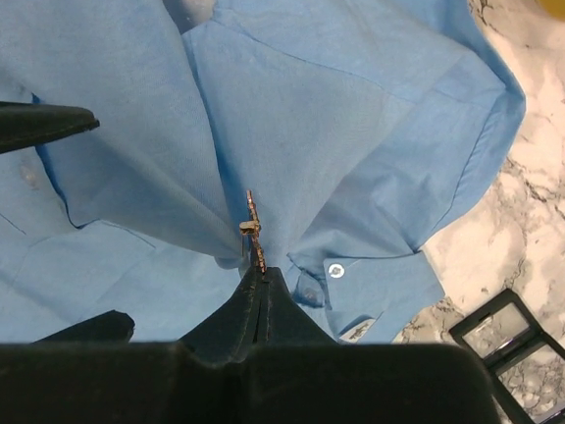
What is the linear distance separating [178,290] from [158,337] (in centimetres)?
5.1

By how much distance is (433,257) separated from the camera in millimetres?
325

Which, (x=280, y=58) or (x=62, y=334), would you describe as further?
(x=280, y=58)

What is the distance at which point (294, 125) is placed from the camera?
21.2 cm

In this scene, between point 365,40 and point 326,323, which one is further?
point 326,323

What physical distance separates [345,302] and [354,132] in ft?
0.45

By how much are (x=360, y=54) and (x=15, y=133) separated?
0.589ft

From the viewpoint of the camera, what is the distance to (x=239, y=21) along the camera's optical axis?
0.21 meters

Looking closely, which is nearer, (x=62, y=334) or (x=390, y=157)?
(x=62, y=334)

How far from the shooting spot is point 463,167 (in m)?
0.27

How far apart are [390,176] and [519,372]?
0.29 m

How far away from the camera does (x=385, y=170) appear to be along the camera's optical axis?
273 millimetres

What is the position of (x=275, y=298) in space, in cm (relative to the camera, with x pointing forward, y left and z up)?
(10.5, 0.2, -2.4)

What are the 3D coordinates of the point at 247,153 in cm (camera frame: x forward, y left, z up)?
(20.8, 1.9, 3.1)

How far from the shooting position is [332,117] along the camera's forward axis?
21.4cm

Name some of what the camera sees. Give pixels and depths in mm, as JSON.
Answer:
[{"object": "shirt cloth", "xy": [288, 112], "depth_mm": 212}, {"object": "brooch", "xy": [252, 227], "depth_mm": 144}]

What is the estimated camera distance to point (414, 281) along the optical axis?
0.30 meters

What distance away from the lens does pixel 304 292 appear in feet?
0.99
